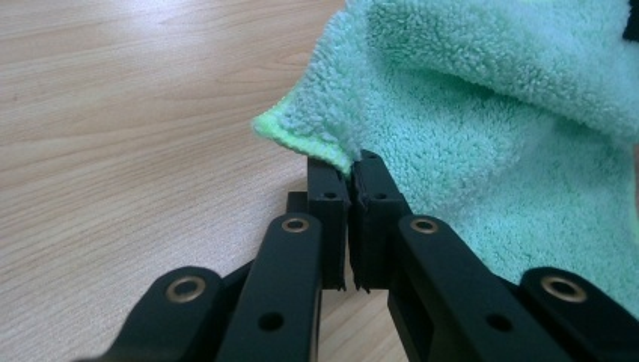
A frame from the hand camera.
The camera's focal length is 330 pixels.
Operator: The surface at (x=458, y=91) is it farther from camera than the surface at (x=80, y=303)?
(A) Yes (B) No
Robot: A
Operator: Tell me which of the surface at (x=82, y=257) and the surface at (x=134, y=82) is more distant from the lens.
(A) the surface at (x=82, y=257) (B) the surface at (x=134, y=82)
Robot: B
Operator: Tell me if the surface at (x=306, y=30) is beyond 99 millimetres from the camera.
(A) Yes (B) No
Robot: A
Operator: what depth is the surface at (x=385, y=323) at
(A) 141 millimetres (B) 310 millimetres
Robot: A
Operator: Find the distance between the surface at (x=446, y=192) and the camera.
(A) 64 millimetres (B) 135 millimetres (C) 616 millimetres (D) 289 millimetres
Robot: B
